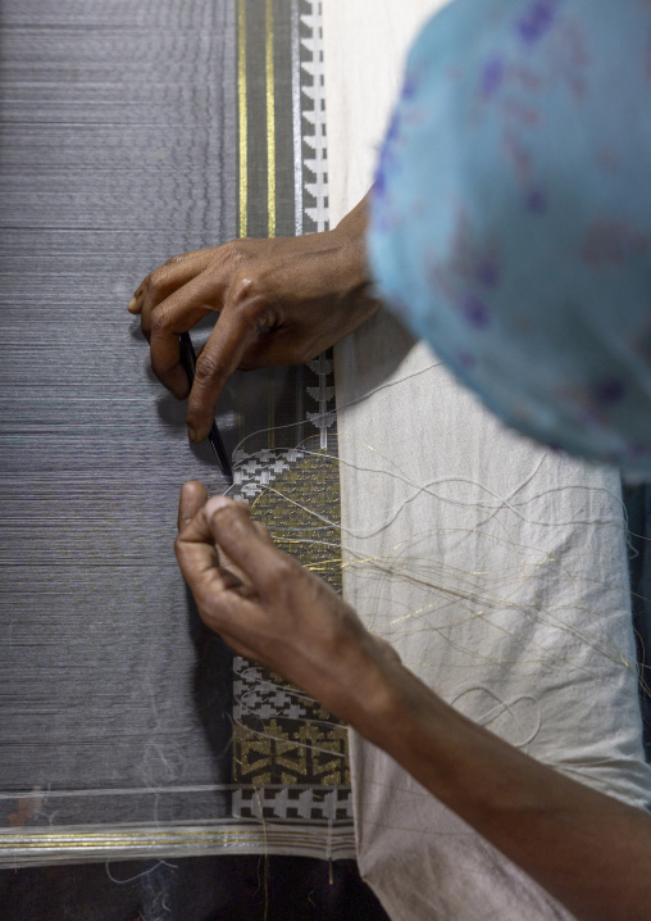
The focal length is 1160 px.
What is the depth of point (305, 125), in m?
0.878
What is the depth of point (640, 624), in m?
0.779
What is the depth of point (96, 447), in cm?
79.6
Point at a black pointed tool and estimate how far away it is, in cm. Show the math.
Location: (214, 430)
Edge pixels: (181, 334), (231, 481)
Apparent size = √((231 − 181)² + (481 − 334)²) = 155 px
Physical size ≈ 10.5 cm
Depth = focal length × physical size ÷ apparent size = 1160 × 10.5 ÷ 155 = 78.6 cm
